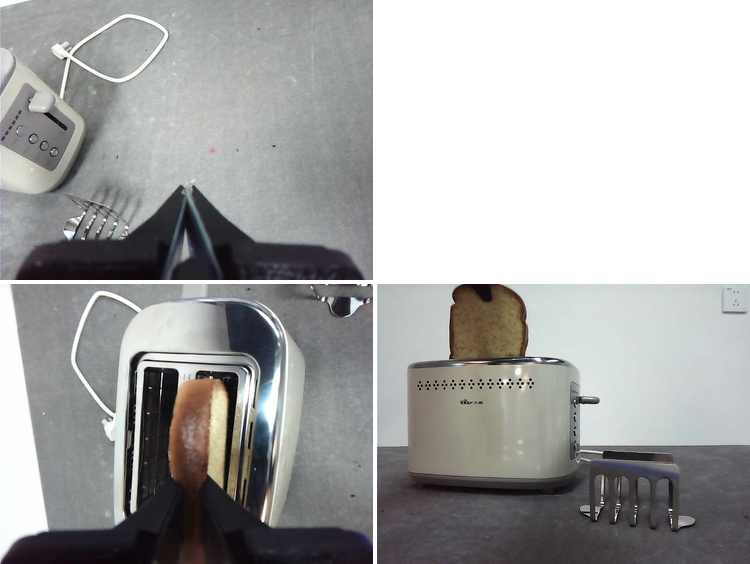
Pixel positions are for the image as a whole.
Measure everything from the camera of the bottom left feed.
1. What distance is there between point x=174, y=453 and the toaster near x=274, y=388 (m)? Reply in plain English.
Going straight from point x=174, y=453 to the toaster near x=274, y=388 covers 0.112 meters.
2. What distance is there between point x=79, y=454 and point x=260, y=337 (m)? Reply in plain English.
Going straight from point x=79, y=454 to point x=260, y=337 covers 0.474 meters.
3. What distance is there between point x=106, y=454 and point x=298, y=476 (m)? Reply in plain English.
Going straight from point x=106, y=454 to point x=298, y=476 covers 0.345 meters.
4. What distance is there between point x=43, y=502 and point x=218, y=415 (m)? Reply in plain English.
Going straight from point x=43, y=502 to point x=218, y=415 covers 0.598 meters.
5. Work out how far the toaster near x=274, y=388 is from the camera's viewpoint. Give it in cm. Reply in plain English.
The toaster near x=274, y=388 has a depth from the camera of 19.0 centimeters.
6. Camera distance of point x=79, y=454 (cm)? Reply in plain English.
From the lens, point x=79, y=454 is about 55.1 centimeters away.
